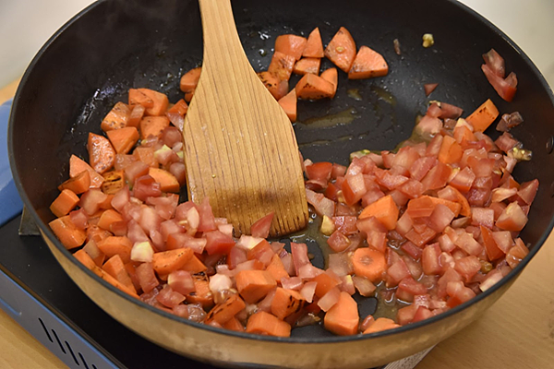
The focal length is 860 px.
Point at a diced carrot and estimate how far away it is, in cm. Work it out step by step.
Pixel: (342, 50)
Edges: (341, 27), (343, 70)
Apparent span = sqrt((343 - 341)**2 + (70 - 27)**2) = 43 px
Physical span ~ 2.5 cm
Depth = focal length * physical span / apparent span = 860 * 2.5 / 43 = 50.0 cm
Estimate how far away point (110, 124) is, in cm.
46.2
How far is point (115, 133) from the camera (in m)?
0.46
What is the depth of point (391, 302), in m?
0.41
